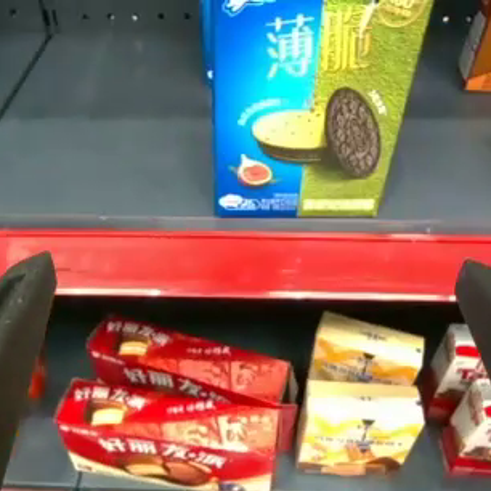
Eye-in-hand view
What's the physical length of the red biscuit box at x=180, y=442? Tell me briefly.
About 22.8 cm.
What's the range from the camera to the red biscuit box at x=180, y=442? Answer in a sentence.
I'd say 53.9 cm.
